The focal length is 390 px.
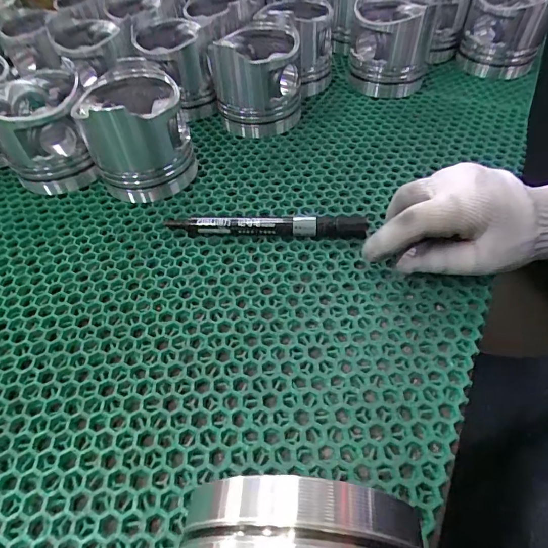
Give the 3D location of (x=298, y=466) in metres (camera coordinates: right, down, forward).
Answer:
(0.013, 0.105, 0.212)

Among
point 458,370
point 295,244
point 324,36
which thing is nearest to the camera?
point 458,370

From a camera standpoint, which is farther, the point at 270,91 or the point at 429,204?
the point at 270,91

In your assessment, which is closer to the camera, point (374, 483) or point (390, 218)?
point (374, 483)

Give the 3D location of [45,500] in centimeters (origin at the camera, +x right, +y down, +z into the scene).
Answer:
(-12.1, 12.0, 20.4)

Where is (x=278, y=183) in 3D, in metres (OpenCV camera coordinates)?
(0.004, -0.085, 0.360)

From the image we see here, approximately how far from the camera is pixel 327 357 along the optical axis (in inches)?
9.86

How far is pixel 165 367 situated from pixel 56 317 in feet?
0.312

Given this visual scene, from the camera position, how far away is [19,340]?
26.8 centimetres

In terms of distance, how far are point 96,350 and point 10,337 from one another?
6.6 centimetres

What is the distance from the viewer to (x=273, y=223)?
307 millimetres

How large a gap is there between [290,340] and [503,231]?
0.506 ft

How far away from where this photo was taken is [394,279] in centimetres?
28.7

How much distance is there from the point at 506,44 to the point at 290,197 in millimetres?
341

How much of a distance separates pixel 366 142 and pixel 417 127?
0.207 feet

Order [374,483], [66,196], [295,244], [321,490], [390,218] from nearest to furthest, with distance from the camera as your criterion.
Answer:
[321,490] → [374,483] → [390,218] → [295,244] → [66,196]

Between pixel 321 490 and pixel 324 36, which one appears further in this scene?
pixel 324 36

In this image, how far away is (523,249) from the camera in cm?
25.5

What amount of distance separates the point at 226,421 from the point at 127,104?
311 mm

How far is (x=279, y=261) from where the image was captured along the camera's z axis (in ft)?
0.991

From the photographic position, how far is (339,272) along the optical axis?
295mm

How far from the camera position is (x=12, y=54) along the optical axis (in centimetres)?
44.5

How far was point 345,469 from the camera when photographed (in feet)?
0.689
